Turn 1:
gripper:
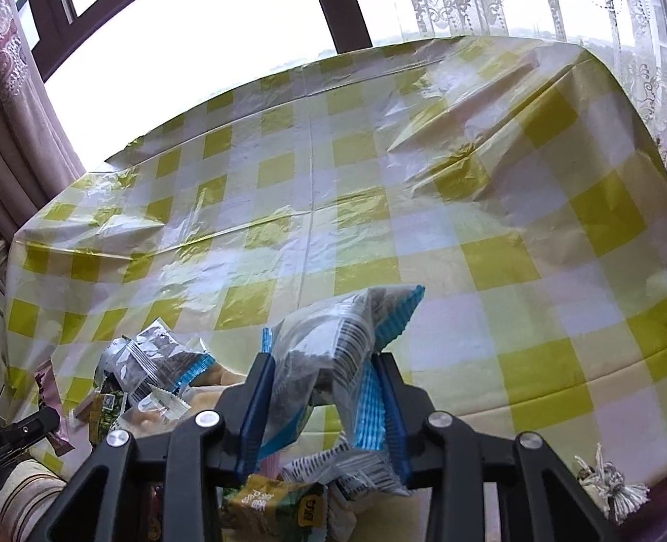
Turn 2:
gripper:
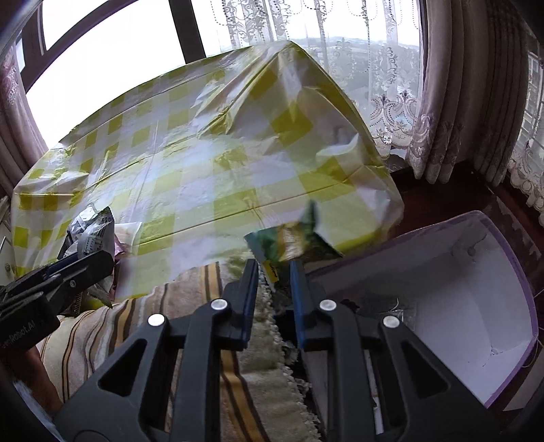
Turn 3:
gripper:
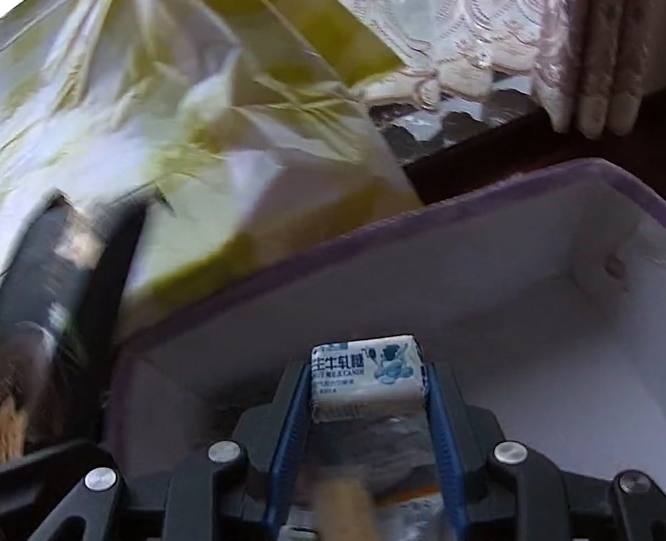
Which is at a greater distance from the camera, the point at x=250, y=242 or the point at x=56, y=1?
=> the point at x=56, y=1
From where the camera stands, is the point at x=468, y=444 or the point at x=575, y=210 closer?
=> the point at x=468, y=444
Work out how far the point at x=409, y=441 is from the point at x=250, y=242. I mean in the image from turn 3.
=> 5.4 inches
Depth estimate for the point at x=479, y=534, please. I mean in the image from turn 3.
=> 2.5 inches
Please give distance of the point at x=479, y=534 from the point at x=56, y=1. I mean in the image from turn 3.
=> 29.3 inches
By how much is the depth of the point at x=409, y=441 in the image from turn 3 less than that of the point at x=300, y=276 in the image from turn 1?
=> 2.6 inches
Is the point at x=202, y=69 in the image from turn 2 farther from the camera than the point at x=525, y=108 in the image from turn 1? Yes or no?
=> yes
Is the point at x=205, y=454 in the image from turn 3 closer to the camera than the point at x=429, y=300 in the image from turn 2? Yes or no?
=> yes
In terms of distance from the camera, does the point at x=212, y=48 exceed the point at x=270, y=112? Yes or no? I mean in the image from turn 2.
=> yes
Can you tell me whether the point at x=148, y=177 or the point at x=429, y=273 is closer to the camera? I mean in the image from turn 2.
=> the point at x=429, y=273
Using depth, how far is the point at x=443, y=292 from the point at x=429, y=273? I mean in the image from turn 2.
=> 1.8 inches
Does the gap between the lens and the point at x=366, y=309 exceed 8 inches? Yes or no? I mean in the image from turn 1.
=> no
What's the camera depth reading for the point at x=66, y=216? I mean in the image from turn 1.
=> 16.4 inches
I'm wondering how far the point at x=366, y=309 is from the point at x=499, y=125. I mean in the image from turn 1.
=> 10.4 inches
